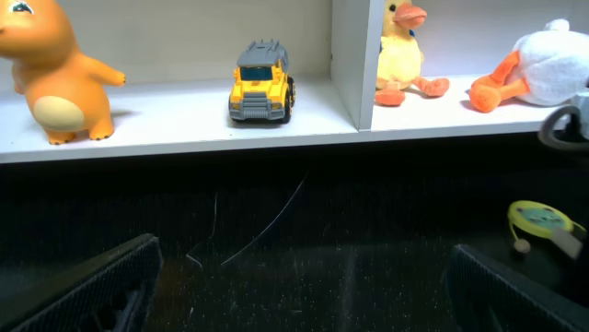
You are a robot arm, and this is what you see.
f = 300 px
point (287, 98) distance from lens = 31.5cm
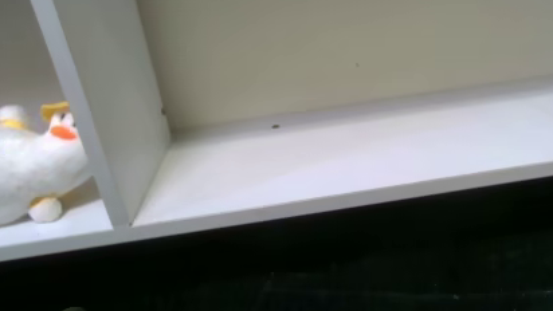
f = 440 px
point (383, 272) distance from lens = 35.1cm
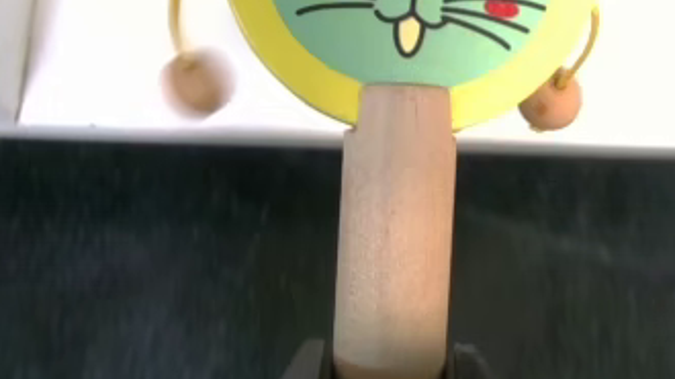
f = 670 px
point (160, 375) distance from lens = 26.7cm
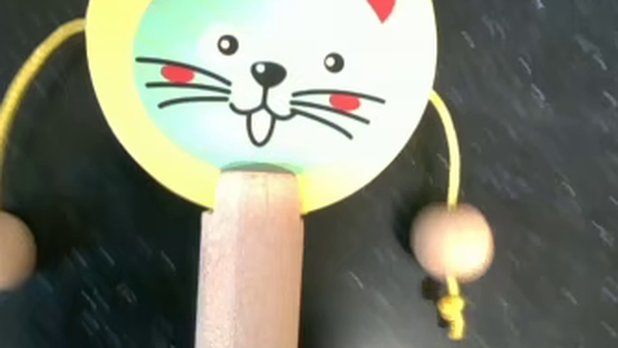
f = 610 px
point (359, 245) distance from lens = 10.6cm
